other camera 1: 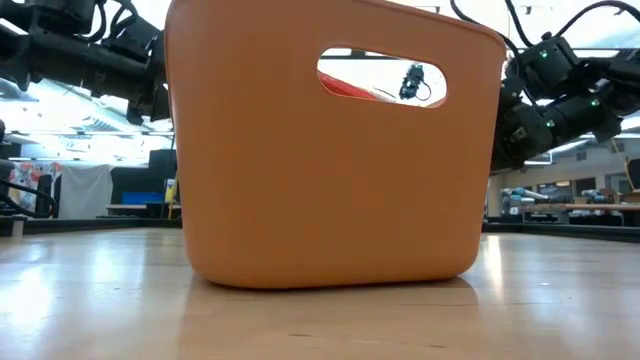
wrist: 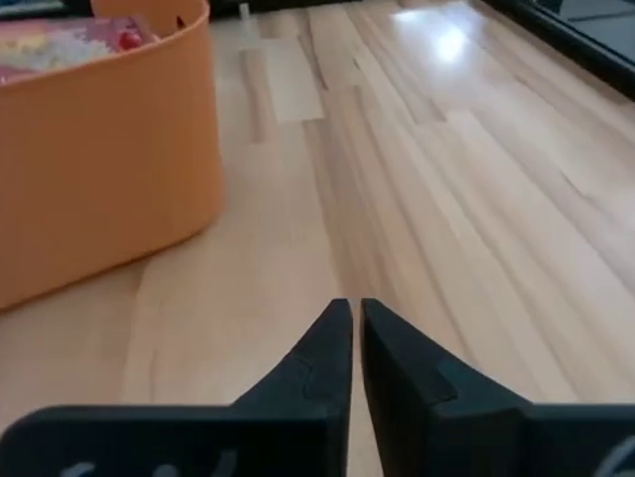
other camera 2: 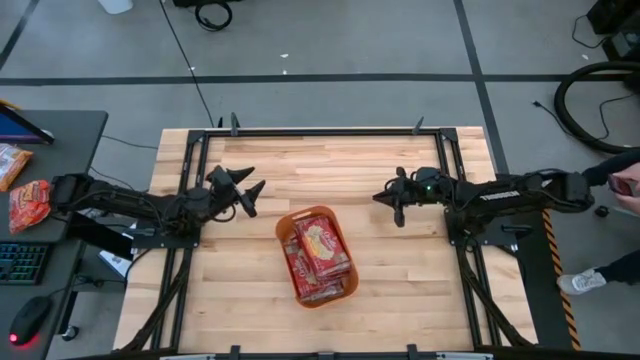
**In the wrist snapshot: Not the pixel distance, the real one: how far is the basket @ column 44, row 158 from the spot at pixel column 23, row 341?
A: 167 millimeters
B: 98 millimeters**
B

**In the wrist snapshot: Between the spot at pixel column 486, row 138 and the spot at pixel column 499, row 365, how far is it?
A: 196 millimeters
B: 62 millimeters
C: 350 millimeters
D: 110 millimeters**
A

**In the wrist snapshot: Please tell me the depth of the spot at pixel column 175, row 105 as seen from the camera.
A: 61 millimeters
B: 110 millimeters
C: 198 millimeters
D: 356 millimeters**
C

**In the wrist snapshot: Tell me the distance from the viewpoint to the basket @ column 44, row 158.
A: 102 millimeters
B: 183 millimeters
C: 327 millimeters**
B

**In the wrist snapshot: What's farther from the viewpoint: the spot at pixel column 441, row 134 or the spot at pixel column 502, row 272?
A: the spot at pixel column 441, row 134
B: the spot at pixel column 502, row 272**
A

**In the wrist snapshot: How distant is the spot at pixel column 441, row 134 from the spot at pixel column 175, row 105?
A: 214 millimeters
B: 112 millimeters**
A

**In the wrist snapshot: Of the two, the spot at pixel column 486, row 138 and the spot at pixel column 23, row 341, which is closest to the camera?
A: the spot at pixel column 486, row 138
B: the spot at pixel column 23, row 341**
B

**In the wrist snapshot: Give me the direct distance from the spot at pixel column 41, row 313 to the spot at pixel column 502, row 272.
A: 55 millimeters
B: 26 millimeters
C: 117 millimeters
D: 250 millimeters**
D

